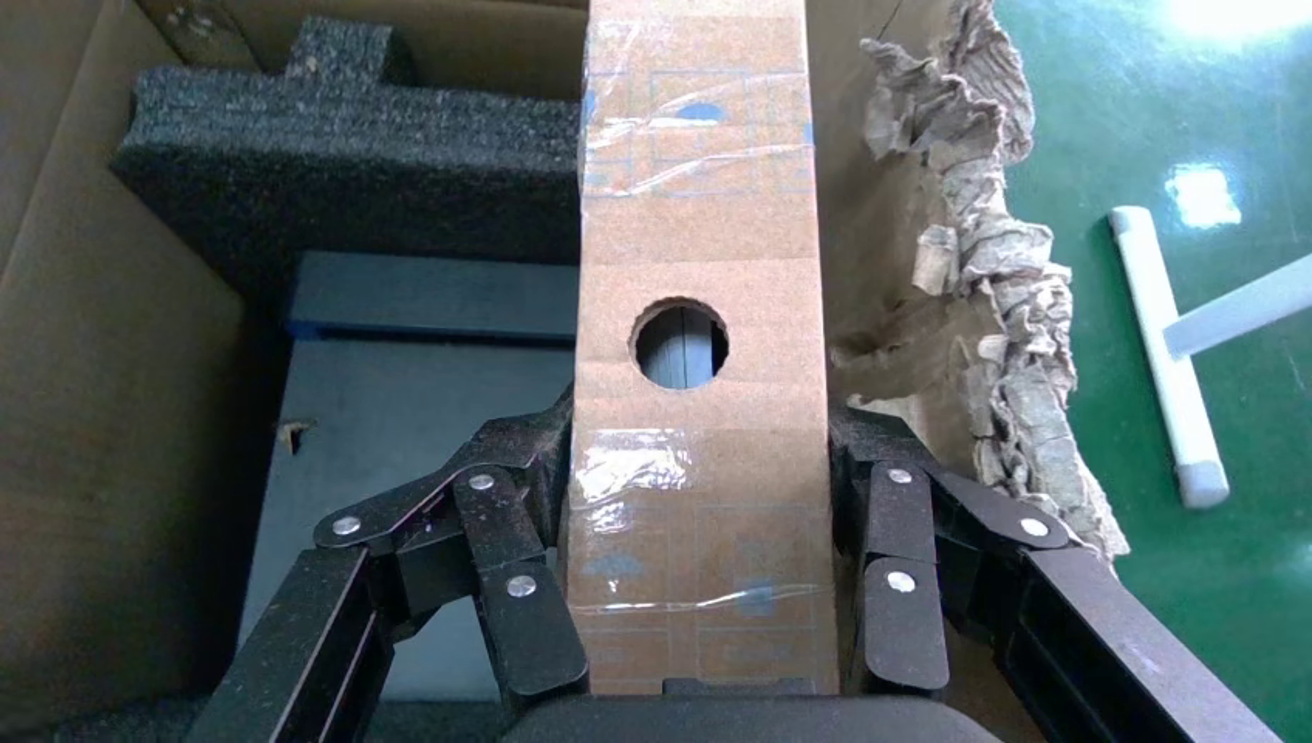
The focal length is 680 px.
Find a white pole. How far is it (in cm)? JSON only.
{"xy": [1204, 488], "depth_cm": 114.4}
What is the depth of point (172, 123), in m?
0.278
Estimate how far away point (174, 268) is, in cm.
32.9
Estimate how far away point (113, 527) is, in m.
0.294
